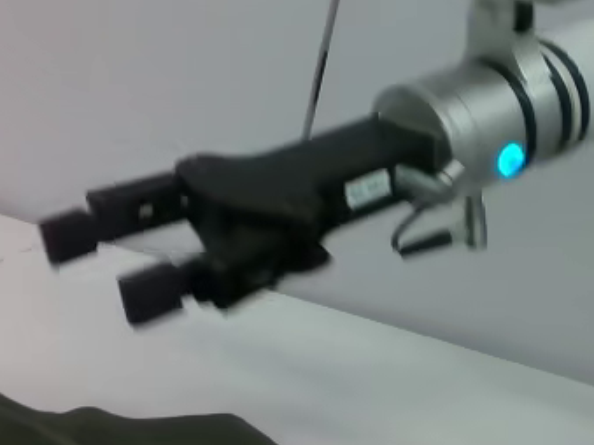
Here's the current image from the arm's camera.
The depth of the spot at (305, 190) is 18 inches.
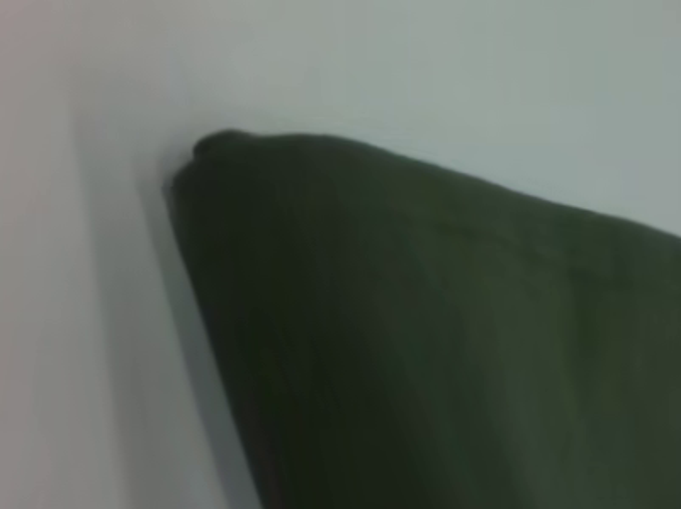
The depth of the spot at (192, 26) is 10 inches.
